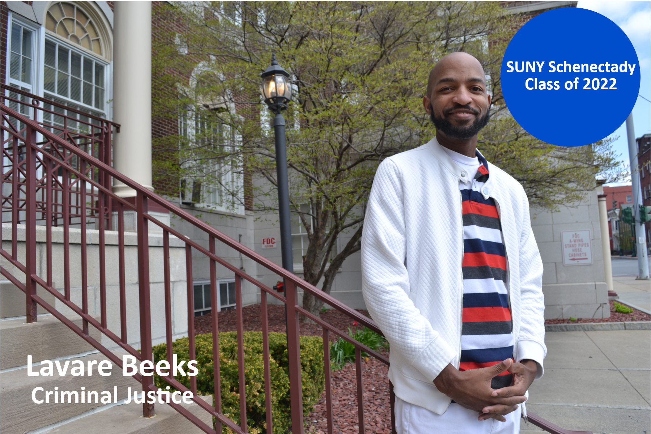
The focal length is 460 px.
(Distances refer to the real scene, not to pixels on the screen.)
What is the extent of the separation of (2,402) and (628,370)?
703 centimetres

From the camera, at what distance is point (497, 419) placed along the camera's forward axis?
1591 mm

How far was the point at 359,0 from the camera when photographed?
24.9 ft

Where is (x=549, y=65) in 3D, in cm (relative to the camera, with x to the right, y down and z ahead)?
(189, -128, 383)

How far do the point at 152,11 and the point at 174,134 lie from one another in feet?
8.55

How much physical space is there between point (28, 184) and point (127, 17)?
4381 millimetres

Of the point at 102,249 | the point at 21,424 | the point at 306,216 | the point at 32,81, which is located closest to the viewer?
the point at 21,424

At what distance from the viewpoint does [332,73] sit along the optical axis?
6688 millimetres

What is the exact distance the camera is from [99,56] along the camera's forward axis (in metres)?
8.62

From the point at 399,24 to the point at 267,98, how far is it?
356cm

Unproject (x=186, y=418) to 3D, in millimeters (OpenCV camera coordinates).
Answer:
(-766, 1110, 2508)

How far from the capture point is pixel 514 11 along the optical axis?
9.70m

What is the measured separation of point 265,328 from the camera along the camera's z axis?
7.55 feet

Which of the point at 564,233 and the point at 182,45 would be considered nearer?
the point at 182,45

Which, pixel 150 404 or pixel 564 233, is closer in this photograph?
pixel 150 404

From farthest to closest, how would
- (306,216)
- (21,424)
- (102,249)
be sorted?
(306,216)
(102,249)
(21,424)

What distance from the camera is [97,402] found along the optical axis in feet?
8.58

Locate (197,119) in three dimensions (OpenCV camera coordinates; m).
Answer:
(-2.28, -1.74, 8.12)

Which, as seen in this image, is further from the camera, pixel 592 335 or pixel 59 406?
pixel 592 335

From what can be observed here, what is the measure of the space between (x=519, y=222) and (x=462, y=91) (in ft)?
1.97

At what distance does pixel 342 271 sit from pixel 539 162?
585 cm

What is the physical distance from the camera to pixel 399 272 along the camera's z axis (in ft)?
5.20

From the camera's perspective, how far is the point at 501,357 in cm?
161
